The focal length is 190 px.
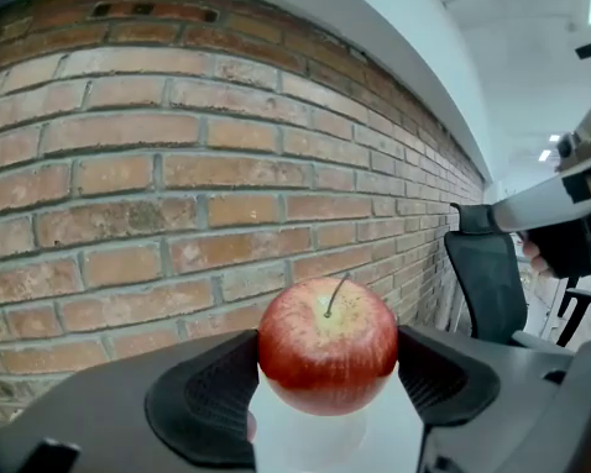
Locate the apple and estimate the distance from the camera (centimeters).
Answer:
[328,347], 6.2 centimeters

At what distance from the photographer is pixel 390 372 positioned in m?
0.064

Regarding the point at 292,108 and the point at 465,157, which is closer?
the point at 292,108

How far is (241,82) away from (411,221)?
586 mm

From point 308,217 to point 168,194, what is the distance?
0.720 ft

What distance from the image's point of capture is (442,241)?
744 millimetres

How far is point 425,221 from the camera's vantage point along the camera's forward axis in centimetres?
60.9

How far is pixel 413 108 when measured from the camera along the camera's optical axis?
0.512 m

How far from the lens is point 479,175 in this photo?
1.416 metres

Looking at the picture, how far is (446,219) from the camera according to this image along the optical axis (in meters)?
0.766

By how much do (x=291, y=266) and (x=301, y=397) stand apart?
26.3 cm

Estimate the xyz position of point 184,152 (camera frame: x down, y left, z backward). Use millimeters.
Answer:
(-111, 150, -228)

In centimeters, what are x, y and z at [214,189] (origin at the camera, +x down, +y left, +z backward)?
(-6.5, 11.3, -25.3)

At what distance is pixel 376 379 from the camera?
0.195 feet

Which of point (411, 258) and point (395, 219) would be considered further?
point (411, 258)

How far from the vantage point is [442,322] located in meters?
0.945

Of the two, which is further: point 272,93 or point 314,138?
point 314,138

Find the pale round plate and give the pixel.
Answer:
(308, 446)

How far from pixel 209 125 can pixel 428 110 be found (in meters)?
0.833
